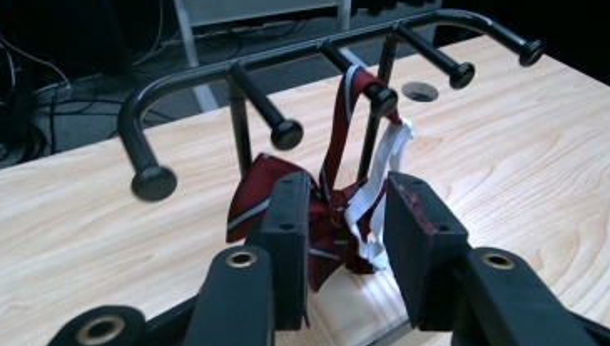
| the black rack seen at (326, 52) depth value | 16.7 centimeters. |
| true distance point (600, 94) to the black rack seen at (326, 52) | 50.7 centimeters. |
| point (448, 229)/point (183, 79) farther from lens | Point (183, 79). |
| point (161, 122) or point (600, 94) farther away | Point (161, 122). |
